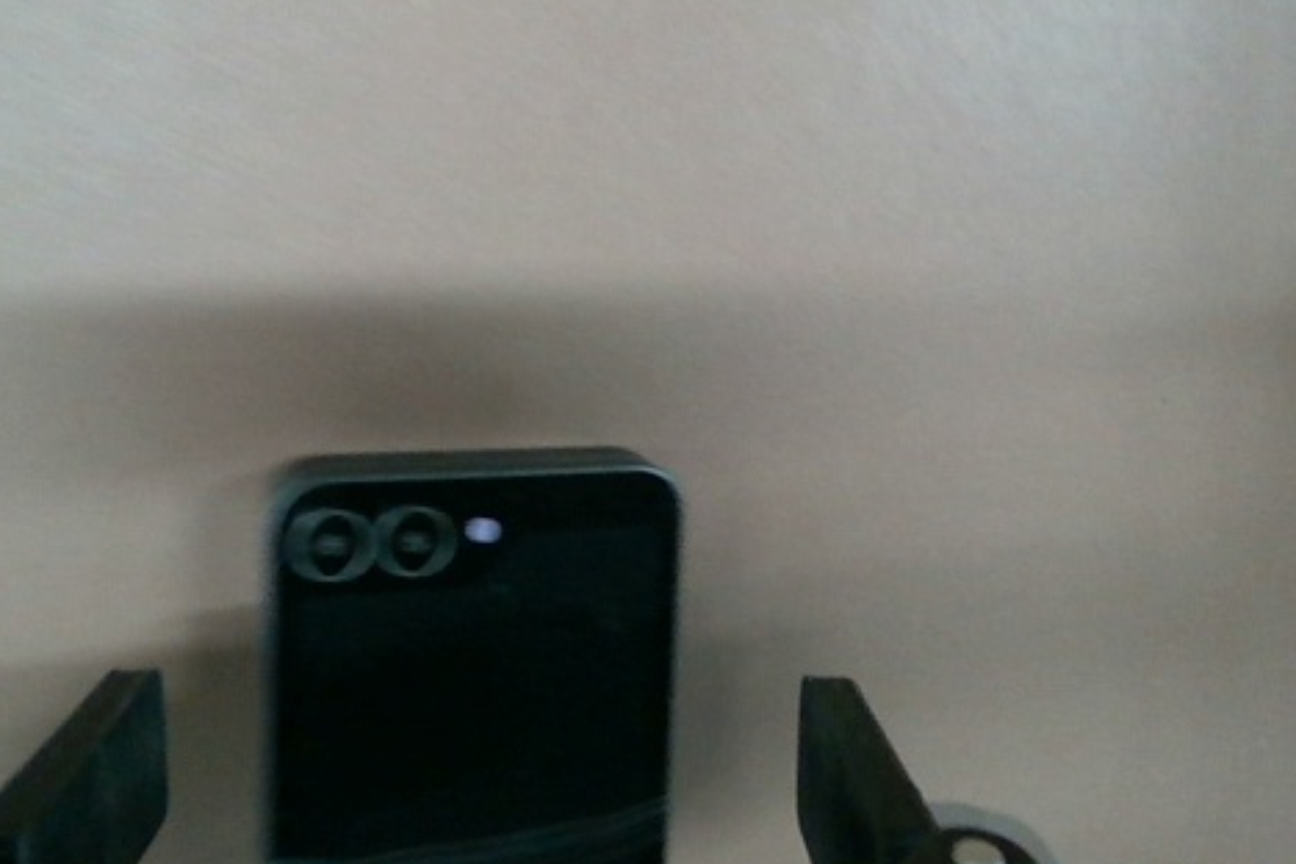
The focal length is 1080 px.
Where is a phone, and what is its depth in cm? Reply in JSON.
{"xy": [472, 602], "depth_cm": 15.2}
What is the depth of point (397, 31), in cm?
18.1
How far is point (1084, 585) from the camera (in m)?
0.236
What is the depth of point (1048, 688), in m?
0.236
